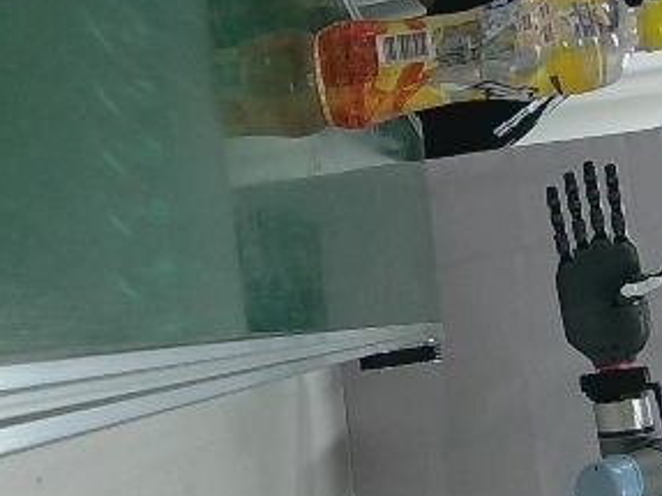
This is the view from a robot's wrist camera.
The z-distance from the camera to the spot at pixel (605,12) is 680 millimeters.
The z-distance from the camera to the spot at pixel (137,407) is 290 millimeters.
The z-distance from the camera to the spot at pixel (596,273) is 1361 millimeters.
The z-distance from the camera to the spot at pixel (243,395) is 1145 millimeters.
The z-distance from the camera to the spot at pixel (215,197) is 394 millimeters.
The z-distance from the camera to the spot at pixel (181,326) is 337 millimeters.
